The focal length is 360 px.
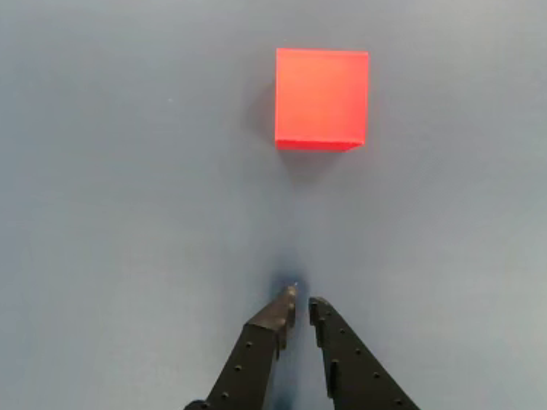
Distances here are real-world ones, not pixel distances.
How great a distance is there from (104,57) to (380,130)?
0.119m

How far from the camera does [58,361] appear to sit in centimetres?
15.3

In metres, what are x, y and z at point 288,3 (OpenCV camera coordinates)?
(0.006, -0.083, 0.152)

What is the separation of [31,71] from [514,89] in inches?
7.93

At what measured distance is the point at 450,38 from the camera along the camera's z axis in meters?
0.150

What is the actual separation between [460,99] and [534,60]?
3.5 cm

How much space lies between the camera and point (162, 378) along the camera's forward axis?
0.500 feet

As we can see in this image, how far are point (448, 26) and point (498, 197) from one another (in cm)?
7.4

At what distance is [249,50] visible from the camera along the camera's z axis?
0.152m

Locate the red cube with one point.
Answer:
(322, 98)

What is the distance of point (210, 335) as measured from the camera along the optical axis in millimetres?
152

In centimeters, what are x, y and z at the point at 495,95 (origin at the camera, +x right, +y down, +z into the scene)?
(9.3, -4.6, 15.0)

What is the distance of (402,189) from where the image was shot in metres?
0.151

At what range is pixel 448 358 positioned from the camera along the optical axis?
15.0cm

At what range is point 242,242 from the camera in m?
0.152
